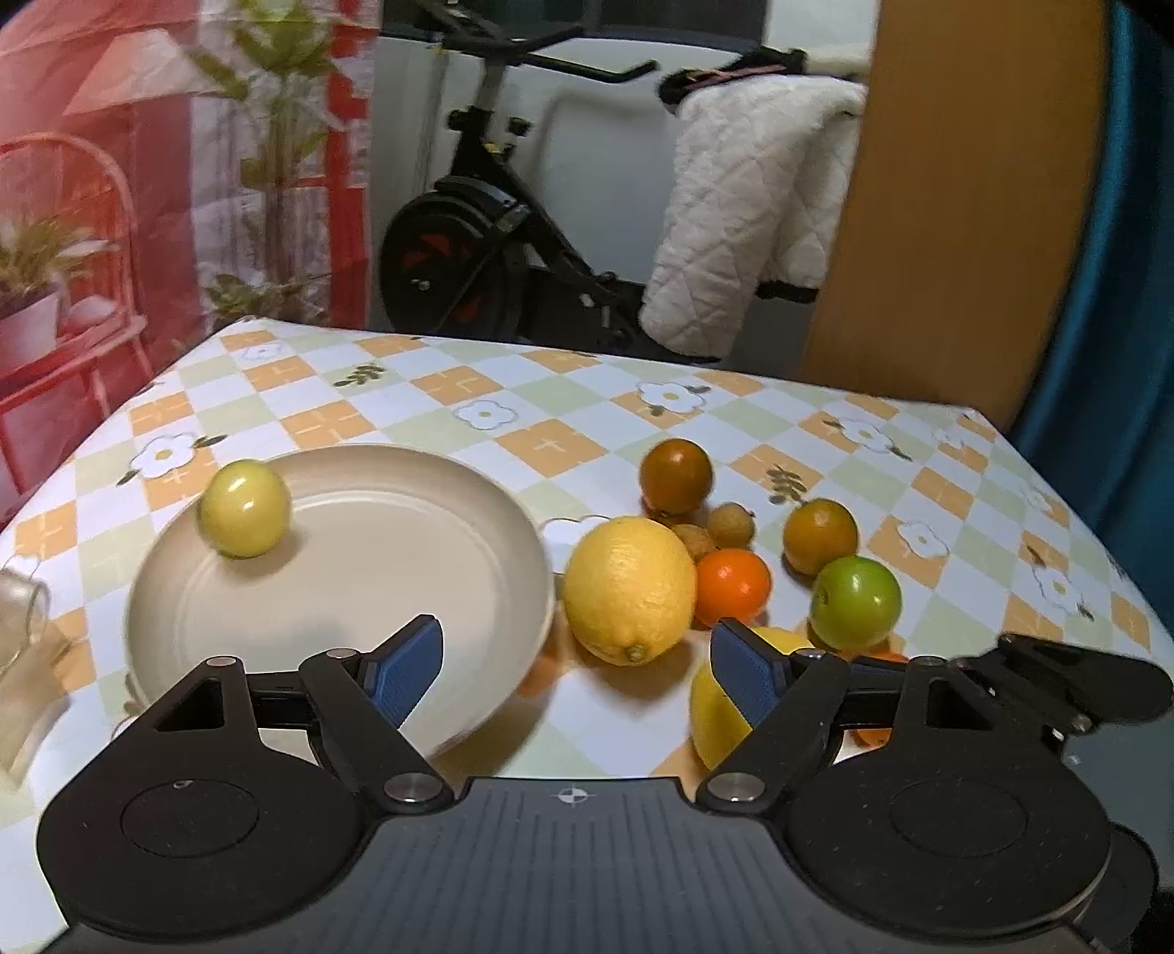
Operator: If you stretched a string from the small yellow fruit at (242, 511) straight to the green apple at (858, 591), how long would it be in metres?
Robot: 0.287
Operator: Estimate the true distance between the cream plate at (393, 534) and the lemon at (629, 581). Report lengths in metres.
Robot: 0.128
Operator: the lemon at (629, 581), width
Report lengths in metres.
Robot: 0.054
